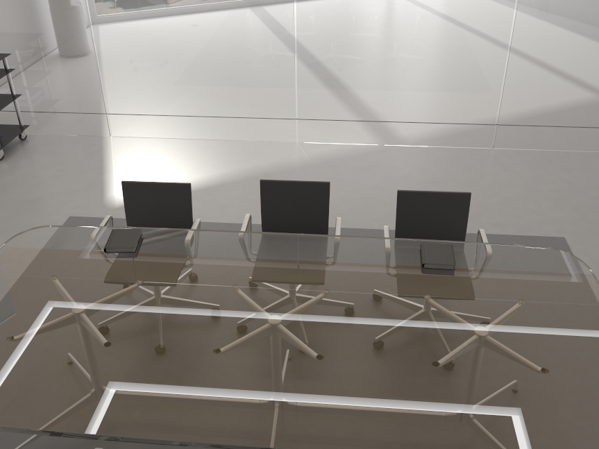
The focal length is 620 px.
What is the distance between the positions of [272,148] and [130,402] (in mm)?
3832

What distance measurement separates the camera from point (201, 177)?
17.8 ft

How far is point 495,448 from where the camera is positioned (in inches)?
85.1

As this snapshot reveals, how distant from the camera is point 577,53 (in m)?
5.30

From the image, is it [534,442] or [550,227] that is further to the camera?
[550,227]

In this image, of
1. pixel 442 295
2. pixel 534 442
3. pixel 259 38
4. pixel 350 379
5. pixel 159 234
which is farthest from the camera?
pixel 259 38

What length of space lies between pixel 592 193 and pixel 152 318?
395cm

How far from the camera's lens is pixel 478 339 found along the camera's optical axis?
2.62m

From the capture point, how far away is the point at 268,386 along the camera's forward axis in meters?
2.41

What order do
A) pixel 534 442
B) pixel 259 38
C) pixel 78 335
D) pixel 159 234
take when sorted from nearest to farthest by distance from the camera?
pixel 534 442 < pixel 78 335 < pixel 159 234 < pixel 259 38

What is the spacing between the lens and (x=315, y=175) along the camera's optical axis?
17.8ft

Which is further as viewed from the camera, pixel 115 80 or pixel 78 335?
pixel 115 80

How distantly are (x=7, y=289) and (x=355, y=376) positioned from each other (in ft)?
5.59

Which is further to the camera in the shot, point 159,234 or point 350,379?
point 159,234

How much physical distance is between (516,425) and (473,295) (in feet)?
2.42

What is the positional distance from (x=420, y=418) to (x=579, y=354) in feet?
2.56

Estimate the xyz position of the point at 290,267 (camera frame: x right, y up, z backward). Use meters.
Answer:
(-0.04, -0.21, -3.07)

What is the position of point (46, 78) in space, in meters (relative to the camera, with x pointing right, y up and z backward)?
(-2.43, 1.41, -5.90)

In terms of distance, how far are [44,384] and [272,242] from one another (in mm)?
1302

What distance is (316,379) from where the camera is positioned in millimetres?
2444

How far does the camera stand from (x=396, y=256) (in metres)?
3.14

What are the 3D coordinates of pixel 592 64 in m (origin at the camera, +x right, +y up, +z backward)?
(2.56, 1.40, -5.34)

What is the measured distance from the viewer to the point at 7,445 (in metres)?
3.06
